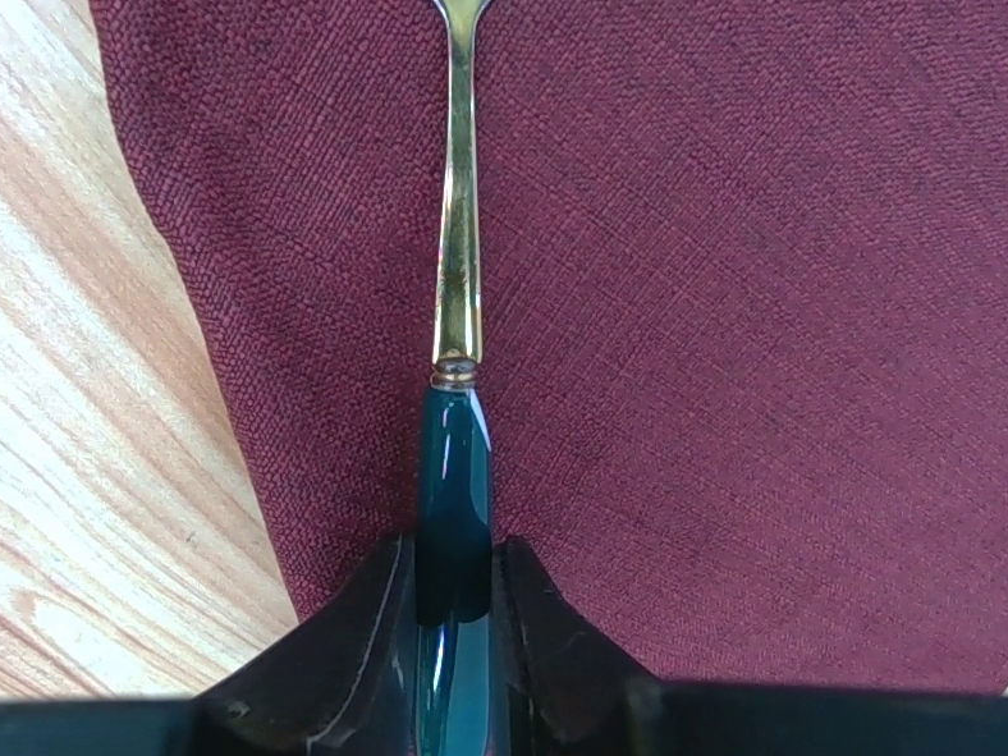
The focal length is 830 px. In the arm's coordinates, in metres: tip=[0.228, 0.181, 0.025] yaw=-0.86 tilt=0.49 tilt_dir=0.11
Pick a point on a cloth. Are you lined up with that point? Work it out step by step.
Cloth: at (882, 225)
Going straight down, the gripper lands at: (444, 552)
Gap right in the image: about 0.088 m
Gap up in the image: about 0.051 m
Image right, in the arm's axes = (cos(yaw), sin(yaw)) = (cos(-0.86), sin(-0.86)) = (0.652, -0.758)
Image up, in the arm's axes = (-sin(yaw), cos(yaw)) = (0.758, 0.652)
Move = gap right * image right + gap up * image up = 0.088 * (0.652, -0.758) + 0.051 * (0.758, 0.652) = (0.096, -0.033) m
Goal = tip + move = (0.228, 0.181) + (0.096, -0.033) = (0.324, 0.148) m
Length of the move = sqrt(0.096^2 + (-0.033)^2) = 0.102 m
Lined up (within 0.02 m)? 0.102 >= 0.02, so no
